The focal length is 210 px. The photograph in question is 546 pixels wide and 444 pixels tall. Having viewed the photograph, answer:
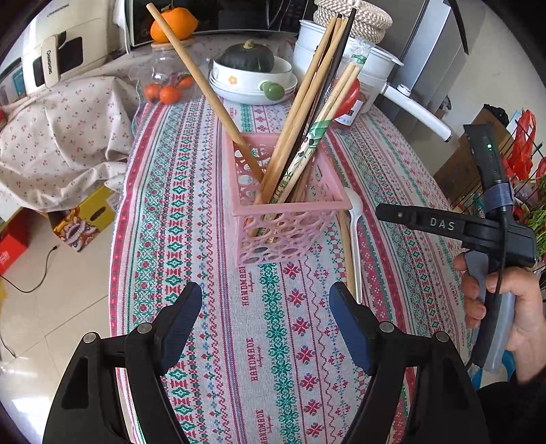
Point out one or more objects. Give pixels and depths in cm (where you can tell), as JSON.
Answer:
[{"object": "white pot", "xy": [369, 58]}, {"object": "pink lattice basket", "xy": [290, 222], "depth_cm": 14.1}]

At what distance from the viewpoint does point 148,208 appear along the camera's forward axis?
0.211 metres

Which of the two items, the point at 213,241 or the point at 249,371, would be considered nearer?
the point at 249,371

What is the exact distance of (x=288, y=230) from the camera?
154 mm

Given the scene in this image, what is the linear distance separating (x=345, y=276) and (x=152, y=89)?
44.1 centimetres

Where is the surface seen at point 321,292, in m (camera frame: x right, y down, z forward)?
(0.055, 0.062, 0.200)

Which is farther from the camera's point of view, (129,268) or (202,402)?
(129,268)

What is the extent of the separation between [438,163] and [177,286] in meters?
1.713

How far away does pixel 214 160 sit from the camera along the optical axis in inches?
10.10

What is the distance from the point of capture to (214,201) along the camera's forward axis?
23.1 cm

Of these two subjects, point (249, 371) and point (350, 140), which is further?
point (350, 140)

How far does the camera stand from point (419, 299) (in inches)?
8.29

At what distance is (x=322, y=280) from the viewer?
207mm

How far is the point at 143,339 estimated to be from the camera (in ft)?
0.208

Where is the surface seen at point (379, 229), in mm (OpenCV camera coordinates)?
(152, -2, 253)

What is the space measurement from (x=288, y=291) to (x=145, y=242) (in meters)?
0.156

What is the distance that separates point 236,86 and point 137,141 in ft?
0.609

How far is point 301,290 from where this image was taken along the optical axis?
198mm
